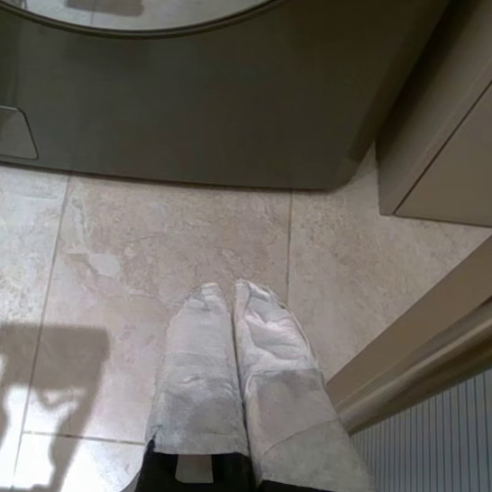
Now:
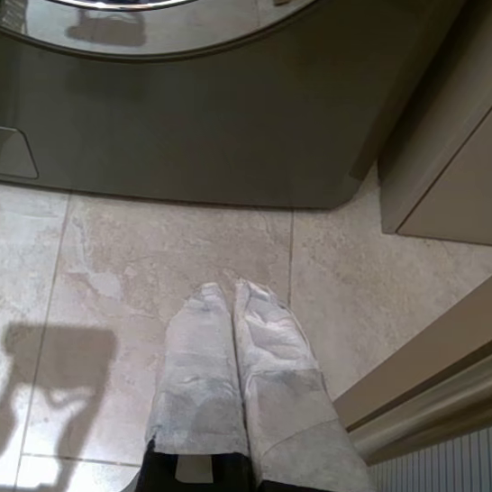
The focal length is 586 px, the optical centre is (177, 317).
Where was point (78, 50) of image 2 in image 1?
[79, 25]
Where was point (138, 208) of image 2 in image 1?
[137, 189]
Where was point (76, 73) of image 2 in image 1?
[76, 50]
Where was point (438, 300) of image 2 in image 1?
[435, 281]
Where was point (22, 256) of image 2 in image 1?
[22, 237]
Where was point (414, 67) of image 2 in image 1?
[413, 43]
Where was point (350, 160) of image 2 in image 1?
[348, 142]
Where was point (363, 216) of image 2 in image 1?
[361, 198]
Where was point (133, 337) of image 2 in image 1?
[133, 317]
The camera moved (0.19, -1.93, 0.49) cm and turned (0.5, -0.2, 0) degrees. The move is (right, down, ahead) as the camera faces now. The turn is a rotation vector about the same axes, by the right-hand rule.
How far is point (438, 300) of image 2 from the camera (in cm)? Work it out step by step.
In image 1: (435, 281)
Lens distortion: small
With the camera's turn undone = (435, 281) rotated by (-0.5, 0.2, 0) degrees = (437, 286)
Disparity in y = 286 - 300 = -14 px
Pixels from centre = 286 - 317 = -31 px
Depth = (focal length * move down - pixels from centre * move ahead) / disparity = (586 * (-1.93) - (-31) * 0.49) / (-14) = (-1130.98 - (-15.19)) / (-14) = -1115.79 / (-14) = 79.7 cm
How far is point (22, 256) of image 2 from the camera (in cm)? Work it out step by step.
In image 1: (22, 237)
Lens distortion: small
With the camera's turn undone = (22, 237) rotated by (-0.5, 0.2, 0) degrees = (24, 242)
Disparity in y = 242 - 256 = -14 px
Pixels from centre = 242 - 317 = -75 px
Depth = (focal length * move down - pixels from centre * move ahead) / disparity = (586 * (-1.93) - (-75) * 0.49) / (-14) = (-1130.98 - (-36.75)) / (-14) = -1094.23 / (-14) = 78.2 cm
